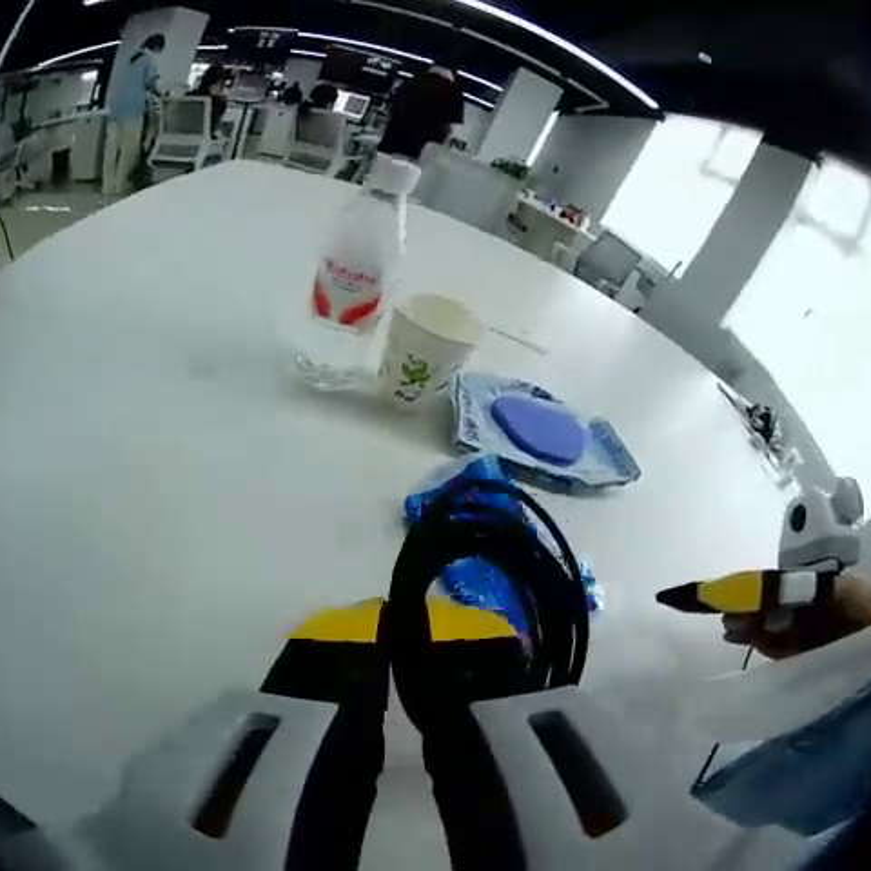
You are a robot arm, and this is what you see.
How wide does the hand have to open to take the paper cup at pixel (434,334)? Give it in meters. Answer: It measures about 0.060 m.
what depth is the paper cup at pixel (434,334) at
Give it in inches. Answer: That's 10.1 in.
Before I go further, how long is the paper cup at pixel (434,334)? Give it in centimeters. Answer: Roughly 9.5 cm.
